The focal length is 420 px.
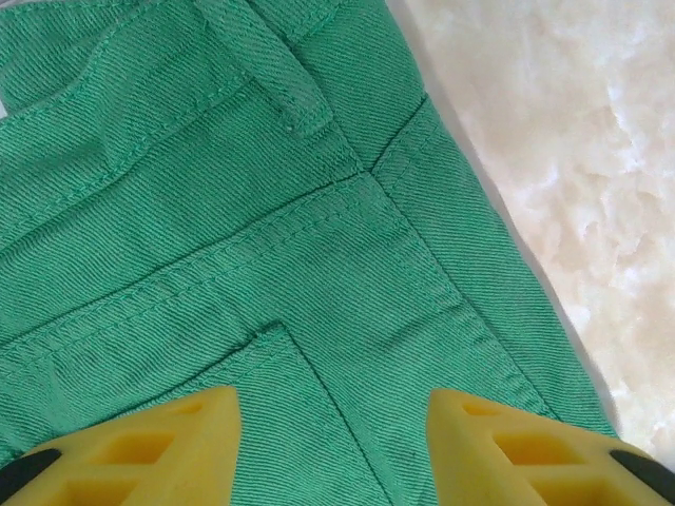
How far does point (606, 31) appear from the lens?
18.0 centimetres

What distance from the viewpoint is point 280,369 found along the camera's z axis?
6.39 inches

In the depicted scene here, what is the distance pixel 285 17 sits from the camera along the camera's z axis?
0.490ft

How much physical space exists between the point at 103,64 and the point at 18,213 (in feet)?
0.19

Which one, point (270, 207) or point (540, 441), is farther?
point (270, 207)

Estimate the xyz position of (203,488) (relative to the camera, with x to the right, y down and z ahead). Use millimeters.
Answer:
(-21, 39, 69)

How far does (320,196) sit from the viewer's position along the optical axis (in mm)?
159

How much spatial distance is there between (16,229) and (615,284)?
9.97 inches

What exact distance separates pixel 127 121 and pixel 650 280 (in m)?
0.24

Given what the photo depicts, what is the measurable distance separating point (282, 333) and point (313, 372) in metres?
0.02

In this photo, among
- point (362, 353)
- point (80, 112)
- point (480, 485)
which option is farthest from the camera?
point (362, 353)

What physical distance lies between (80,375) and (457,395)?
13.4cm

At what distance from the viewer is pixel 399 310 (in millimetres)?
169

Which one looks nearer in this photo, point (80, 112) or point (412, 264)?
point (80, 112)

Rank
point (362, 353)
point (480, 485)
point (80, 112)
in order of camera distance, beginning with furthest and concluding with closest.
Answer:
point (362, 353), point (80, 112), point (480, 485)

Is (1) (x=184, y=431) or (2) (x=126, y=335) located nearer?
(1) (x=184, y=431)

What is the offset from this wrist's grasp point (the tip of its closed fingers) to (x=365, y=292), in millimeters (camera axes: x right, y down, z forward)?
(13, -20, 72)

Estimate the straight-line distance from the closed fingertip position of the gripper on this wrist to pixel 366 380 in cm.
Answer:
7.8

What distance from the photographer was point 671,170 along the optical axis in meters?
0.20

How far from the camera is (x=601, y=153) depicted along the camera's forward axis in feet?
0.62

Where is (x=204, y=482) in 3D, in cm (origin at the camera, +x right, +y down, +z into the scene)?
(-2.1, 3.8, 7.0)

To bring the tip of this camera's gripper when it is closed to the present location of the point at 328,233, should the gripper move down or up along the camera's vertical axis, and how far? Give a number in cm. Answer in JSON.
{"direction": "up", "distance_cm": 4.3}

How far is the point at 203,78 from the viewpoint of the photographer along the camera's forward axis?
146 millimetres

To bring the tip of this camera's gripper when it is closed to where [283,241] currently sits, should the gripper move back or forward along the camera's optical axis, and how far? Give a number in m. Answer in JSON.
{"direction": "forward", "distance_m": 0.064}

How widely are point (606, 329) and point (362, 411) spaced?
0.427 feet

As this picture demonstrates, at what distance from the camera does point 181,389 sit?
6.07 inches

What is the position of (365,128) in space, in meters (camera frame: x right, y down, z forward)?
(0.014, -0.050, 0.162)
